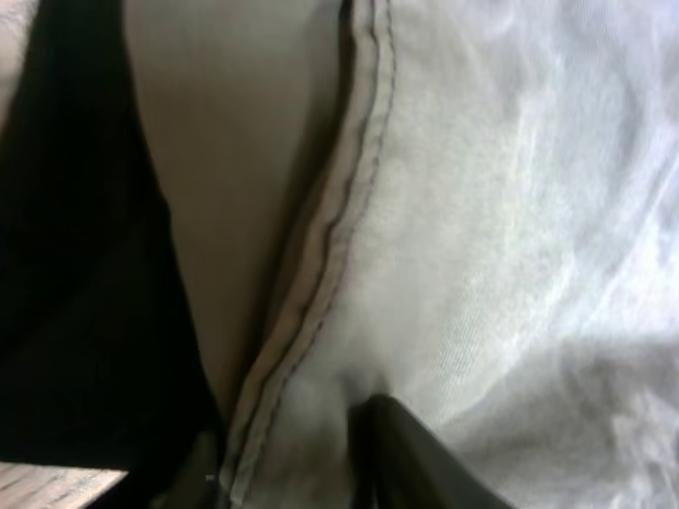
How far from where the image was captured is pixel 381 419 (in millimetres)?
85

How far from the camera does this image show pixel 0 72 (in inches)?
3.28

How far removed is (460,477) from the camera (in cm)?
6.2

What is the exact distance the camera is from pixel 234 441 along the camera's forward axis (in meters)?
0.094

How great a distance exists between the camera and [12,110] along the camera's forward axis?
0.281ft

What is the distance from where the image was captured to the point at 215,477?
8.3 centimetres

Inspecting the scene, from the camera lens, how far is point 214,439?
81mm
